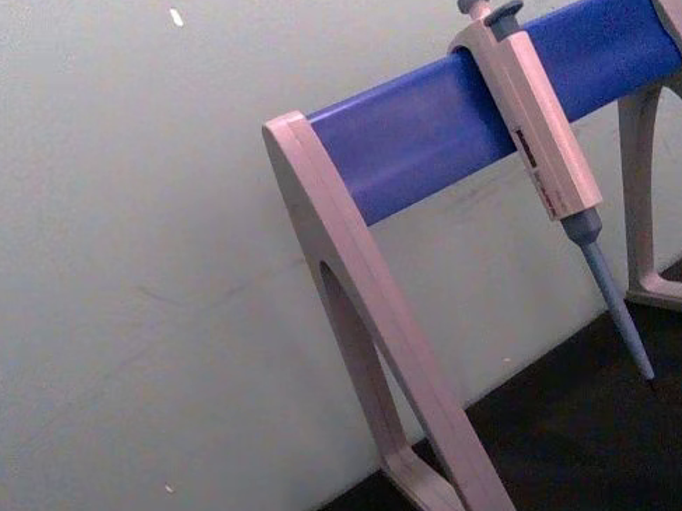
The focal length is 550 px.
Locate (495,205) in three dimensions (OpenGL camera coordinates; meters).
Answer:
(0.119, 0.039, -0.423)

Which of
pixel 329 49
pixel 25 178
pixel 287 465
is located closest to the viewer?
pixel 25 178

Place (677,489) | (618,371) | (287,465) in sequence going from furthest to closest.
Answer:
(287,465), (618,371), (677,489)

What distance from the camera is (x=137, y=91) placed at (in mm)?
332

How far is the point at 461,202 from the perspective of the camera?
41.2 cm

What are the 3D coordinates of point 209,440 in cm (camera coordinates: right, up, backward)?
(-9.3, -13.0, -39.1)

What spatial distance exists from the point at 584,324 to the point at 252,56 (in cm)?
32.9

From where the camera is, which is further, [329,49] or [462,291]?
[462,291]

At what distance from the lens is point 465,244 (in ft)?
1.376

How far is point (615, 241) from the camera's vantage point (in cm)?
41.7

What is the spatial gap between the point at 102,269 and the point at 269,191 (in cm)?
11.6

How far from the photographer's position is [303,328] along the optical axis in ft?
1.302

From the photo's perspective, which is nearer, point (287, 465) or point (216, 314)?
point (216, 314)

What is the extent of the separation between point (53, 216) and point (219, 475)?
0.694 ft

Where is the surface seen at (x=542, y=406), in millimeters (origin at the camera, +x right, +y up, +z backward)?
(109, -82, -299)

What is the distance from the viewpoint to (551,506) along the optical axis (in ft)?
0.769

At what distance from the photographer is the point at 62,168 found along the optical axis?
328 millimetres

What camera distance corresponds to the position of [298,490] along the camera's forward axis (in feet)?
1.383

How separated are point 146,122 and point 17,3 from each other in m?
0.091

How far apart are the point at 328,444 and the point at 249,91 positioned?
262 mm

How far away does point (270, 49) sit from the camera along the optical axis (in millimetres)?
351

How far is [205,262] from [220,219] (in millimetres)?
30

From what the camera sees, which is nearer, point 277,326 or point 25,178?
point 25,178
